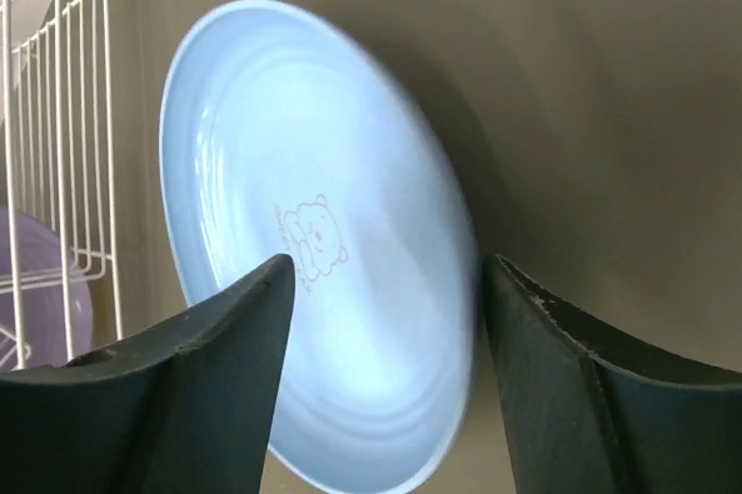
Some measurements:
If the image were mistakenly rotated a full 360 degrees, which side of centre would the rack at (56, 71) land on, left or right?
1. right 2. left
2
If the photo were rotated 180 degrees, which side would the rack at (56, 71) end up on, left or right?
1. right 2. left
1
